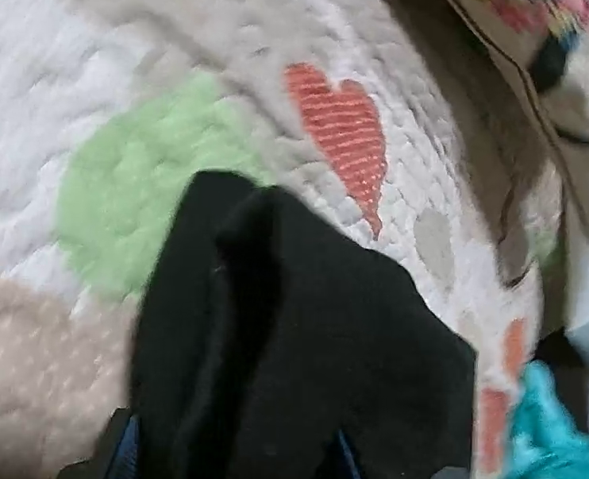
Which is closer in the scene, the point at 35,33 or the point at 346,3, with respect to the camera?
the point at 35,33

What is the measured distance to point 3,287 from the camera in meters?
0.101

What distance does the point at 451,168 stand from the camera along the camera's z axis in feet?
1.191

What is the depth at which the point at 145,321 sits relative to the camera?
12.9 cm

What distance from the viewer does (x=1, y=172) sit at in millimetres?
105

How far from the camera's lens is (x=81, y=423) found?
110 millimetres

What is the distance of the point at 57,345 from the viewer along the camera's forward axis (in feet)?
0.358

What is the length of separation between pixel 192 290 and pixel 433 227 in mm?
234

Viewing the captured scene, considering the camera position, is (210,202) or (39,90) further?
(210,202)

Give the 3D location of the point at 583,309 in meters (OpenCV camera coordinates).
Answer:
(0.361, 0.076, 0.527)

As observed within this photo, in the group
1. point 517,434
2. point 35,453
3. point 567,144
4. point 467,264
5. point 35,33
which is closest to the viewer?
point 35,453

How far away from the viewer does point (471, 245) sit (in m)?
0.393

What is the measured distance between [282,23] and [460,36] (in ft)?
0.712

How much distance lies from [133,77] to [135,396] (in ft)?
0.322

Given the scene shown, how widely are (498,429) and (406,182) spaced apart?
276 mm

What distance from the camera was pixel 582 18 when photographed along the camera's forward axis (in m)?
0.268

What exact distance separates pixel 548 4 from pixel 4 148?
1.019 feet

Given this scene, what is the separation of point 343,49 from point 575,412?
0.570 metres

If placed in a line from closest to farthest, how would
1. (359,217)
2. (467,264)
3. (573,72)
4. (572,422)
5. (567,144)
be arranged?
(359,217), (573,72), (567,144), (467,264), (572,422)

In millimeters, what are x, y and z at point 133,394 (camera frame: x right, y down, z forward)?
(-43, 41, 121)

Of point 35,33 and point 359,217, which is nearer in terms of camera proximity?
point 35,33

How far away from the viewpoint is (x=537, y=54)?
28.2cm

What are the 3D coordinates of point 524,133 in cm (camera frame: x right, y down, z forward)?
(25.1, -11.9, 48.2)
